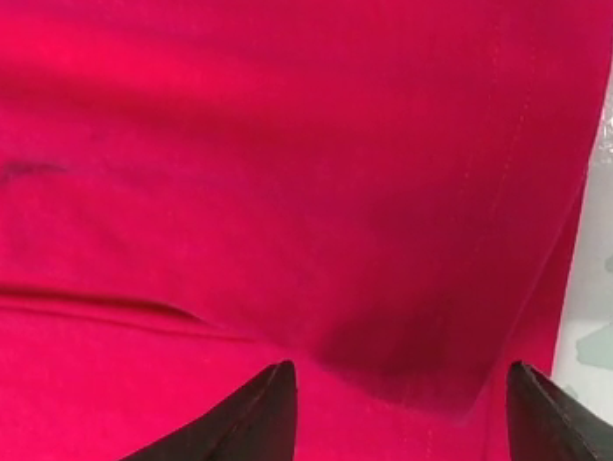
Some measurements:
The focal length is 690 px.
Need the closer of pixel (610, 456) and pixel (517, 85) to the camera.
[1] pixel (610, 456) [2] pixel (517, 85)
1
Say the depth of pixel (387, 232).
[1] 0.146 m [2] 0.297 m
1
What is the distance between the camera and pixel (384, 454)?
[1] 0.181 m [2] 0.088 m [3] 0.021 m [4] 0.042 m
1
Work out which of pixel (126, 311) and pixel (198, 123) is closer to the camera.
[1] pixel (198, 123) [2] pixel (126, 311)
1
